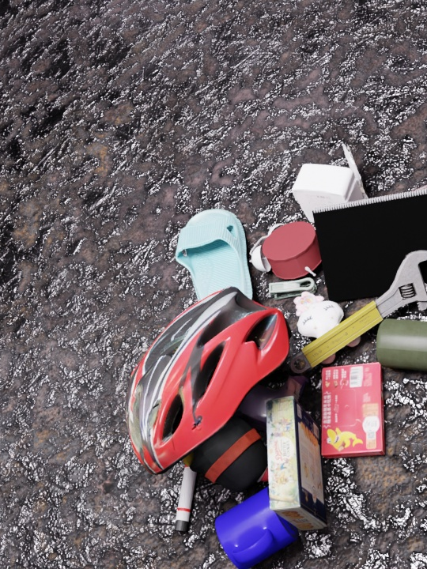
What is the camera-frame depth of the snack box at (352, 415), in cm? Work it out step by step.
Edge pixels: (352, 364), (352, 457)
Real size across the line of sight ≈ 13.3 cm
Apparent size = 457 − 364 = 93 px
Focal length ≈ 730 px
Distance = focal length × real size ÷ apparent size = 730 × 13.3 ÷ 93 = 104.4 cm
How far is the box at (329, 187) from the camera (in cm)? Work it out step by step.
Edge pixels: (293, 196), (357, 168)
Real size across the line of sight ≈ 11.5 cm
Apparent size = √((357 − 293)² + (196 − 168)²) = 70 px
Distance = focal length × real size ÷ apparent size = 730 × 11.5 ÷ 70 = 119.9 cm
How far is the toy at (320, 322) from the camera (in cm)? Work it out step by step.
Edge pixels: (318, 294), (318, 361)
Real size across the line of sight ≈ 10.3 cm
Apparent size = 361 − 294 = 67 px
Distance = focal length × real size ÷ apparent size = 730 × 10.3 ÷ 67 = 112.2 cm
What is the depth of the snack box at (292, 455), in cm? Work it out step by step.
Edge pixels: (288, 396), (299, 530)
Real size across the line of sight ≈ 18.0 cm
Apparent size = √((299 − 288)² + (530 − 396)²) = 134 px
Distance = focal length × real size ÷ apparent size = 730 × 18.0 ÷ 134 = 98.1 cm
